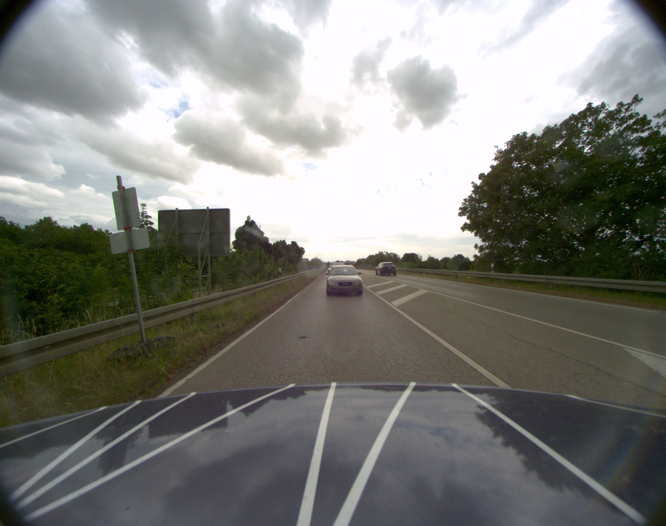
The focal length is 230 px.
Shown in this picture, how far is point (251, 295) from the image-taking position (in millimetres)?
8794

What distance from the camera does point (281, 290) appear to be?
1283cm

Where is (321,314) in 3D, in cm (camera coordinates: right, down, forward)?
(-41, 159, 765)

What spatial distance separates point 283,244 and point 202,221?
43612mm

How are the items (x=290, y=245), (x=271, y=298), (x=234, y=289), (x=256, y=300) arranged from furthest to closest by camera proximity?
(x=290, y=245), (x=234, y=289), (x=271, y=298), (x=256, y=300)

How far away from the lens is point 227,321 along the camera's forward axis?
6278mm

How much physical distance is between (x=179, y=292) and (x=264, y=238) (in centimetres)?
2266

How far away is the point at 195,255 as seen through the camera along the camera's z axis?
7.41 m

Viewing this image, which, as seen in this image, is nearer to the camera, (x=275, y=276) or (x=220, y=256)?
(x=220, y=256)

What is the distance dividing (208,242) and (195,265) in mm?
945

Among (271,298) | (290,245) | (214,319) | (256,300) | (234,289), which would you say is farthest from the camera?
(290,245)

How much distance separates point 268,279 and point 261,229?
1398 cm

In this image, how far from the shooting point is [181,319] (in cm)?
486

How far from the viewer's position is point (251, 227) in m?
27.2

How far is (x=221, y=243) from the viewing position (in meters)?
7.36

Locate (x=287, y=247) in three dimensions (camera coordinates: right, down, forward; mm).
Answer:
(-10013, -3866, 49921)

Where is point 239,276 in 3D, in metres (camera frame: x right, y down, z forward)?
(-4.92, 0.58, 12.13)

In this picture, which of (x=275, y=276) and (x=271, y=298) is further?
(x=275, y=276)

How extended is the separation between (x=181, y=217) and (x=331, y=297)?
681cm

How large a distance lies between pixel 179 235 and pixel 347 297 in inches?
280

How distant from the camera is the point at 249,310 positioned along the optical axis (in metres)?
7.58

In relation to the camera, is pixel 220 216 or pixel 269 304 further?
pixel 269 304

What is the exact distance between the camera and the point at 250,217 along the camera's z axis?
1080 inches
